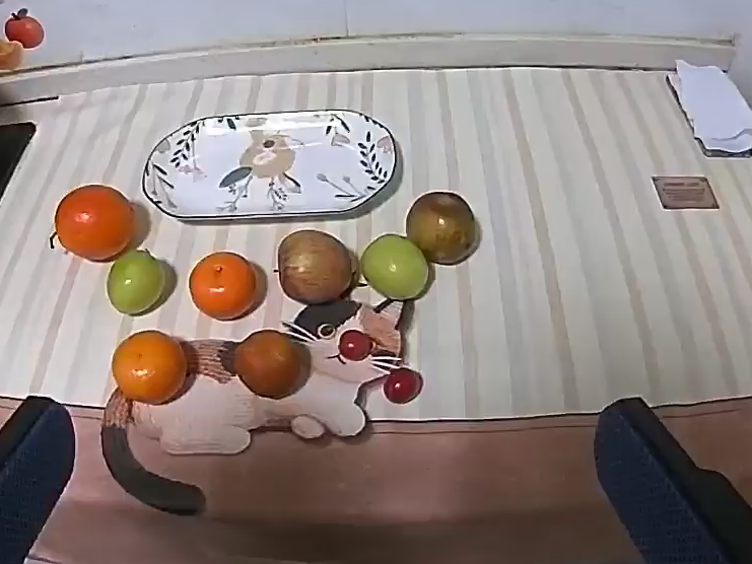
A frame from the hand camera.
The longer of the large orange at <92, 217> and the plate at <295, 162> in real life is the plate.
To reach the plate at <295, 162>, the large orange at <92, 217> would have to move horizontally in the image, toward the right.
